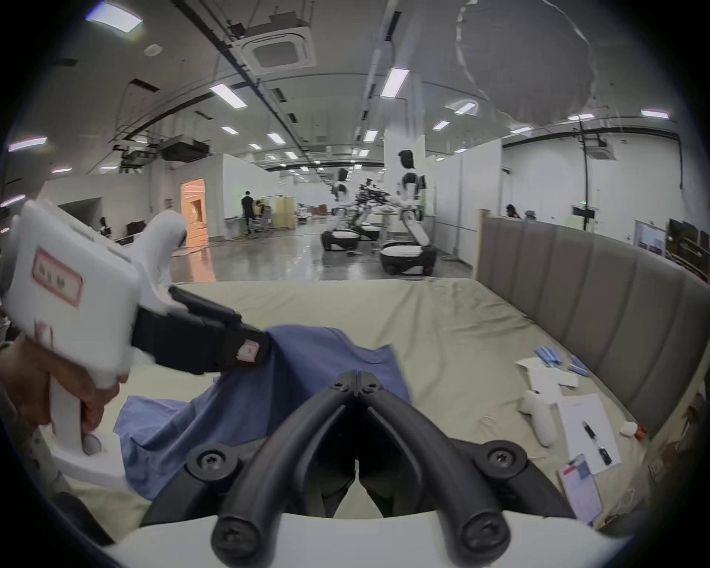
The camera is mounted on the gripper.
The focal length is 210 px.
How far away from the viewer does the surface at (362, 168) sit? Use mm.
Approximately 7521mm
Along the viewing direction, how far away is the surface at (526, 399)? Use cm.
Approximately 28.3cm
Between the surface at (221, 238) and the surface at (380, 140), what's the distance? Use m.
Approximately 7.017m
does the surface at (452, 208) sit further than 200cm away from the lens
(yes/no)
Yes
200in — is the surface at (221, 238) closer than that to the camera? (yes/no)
No
